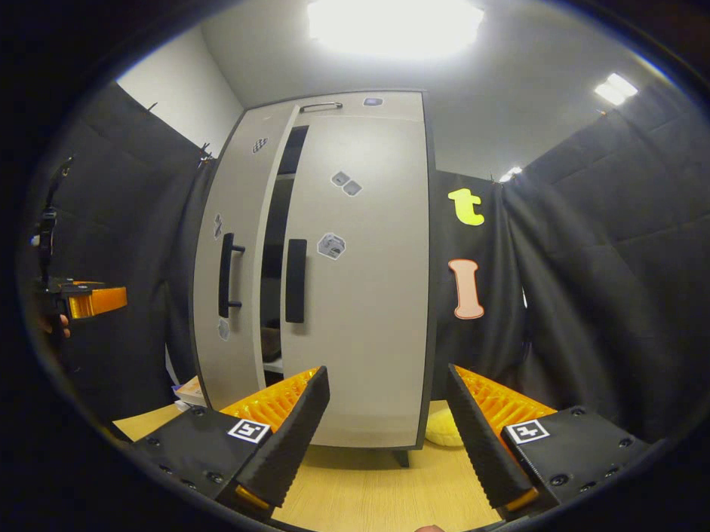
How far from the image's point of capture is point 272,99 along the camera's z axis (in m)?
0.495

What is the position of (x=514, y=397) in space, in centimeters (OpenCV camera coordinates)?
(7.7, 7.7, 8.5)

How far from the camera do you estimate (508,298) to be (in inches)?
42.39

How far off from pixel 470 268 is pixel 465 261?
0.052 meters

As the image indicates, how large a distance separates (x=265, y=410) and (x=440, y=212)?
1333mm

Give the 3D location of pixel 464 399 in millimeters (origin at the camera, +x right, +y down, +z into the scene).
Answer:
(54, 78, 97)

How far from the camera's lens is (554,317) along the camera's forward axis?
785mm

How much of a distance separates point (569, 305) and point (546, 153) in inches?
33.16

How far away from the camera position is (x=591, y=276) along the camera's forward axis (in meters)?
0.574

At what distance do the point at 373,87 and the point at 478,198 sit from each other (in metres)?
1.126

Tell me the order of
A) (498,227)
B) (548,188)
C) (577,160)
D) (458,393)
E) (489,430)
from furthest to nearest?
1. (498,227)
2. (548,188)
3. (577,160)
4. (458,393)
5. (489,430)

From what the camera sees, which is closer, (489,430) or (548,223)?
(489,430)

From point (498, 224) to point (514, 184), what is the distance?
31.1 cm

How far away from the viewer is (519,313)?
3.412 feet

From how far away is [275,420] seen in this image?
83mm

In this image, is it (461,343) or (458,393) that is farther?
(461,343)

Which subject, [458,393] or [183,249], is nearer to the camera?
[458,393]

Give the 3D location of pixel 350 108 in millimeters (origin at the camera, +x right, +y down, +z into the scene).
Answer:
(-27, -427, 464)

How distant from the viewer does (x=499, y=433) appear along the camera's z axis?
2.39 inches

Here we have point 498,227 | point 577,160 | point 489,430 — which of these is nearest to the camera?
point 489,430

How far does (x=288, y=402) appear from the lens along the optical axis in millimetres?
103

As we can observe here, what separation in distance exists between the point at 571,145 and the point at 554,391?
4.098ft

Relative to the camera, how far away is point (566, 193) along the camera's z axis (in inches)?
27.45
